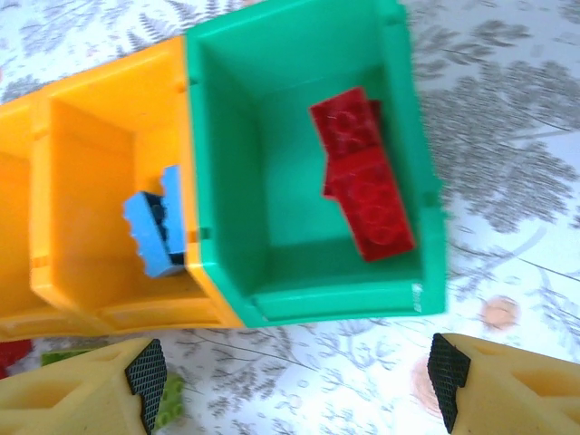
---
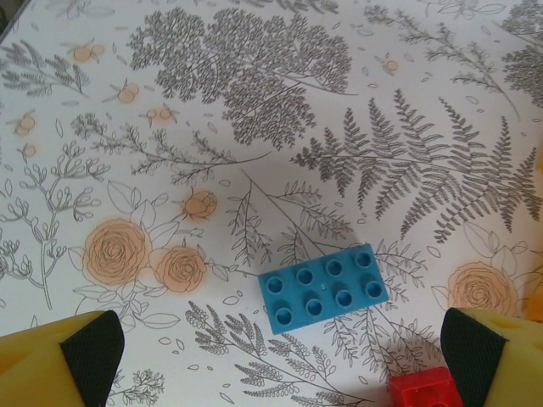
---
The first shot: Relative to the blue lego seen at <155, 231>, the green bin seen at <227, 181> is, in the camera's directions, 6.1 centimetres right, 3.1 centimetres up and 4.8 centimetres back.
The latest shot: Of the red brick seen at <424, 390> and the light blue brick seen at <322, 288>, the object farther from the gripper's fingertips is the red brick.
